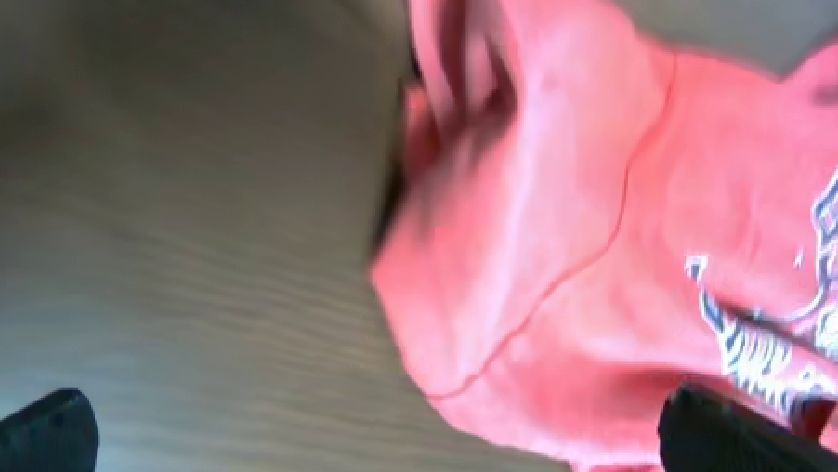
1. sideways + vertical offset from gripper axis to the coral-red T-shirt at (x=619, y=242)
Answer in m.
right: 0.108 m; down: 0.062 m
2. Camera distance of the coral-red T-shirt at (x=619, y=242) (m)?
0.270 m
